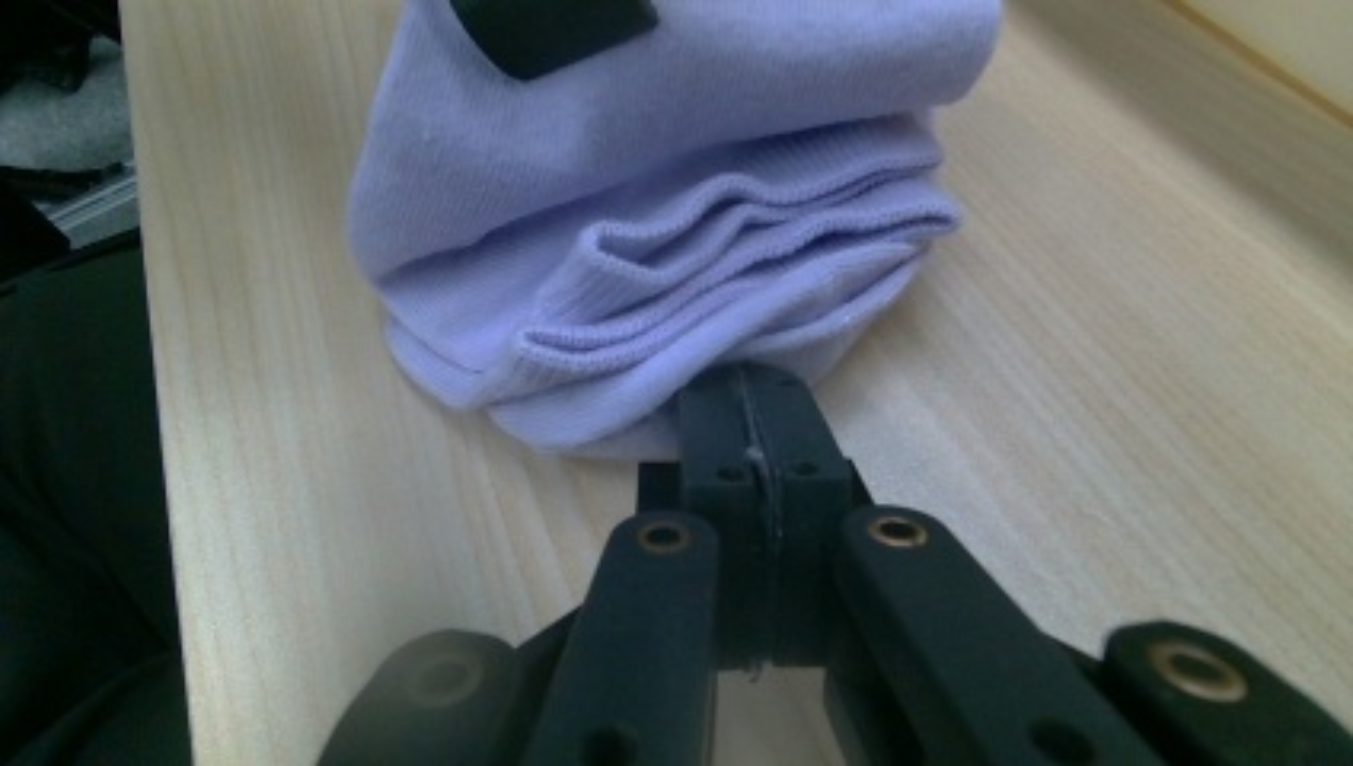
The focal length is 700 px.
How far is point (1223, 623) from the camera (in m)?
0.093
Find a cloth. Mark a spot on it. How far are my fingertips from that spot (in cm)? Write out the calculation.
Where the fingertips would meet: at (730, 422), depth ~ 11.2 cm
Cloth: at (646, 215), depth ~ 10.2 cm
Ahead = object depth - fingertip depth = 10.2 - 11.2 = -1.0 cm
Right of the fingertips ~ -1.3 cm
Down from the fingertips ~ -3.1 cm
Straight-line distance = sqrt(ahead**2 + right**2 + down**2) = sqrt((-1.0)**2 + (-1.3)**2 + (-3.1)**2) = 3.5 cm
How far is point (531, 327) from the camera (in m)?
0.096
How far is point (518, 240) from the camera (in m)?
0.110
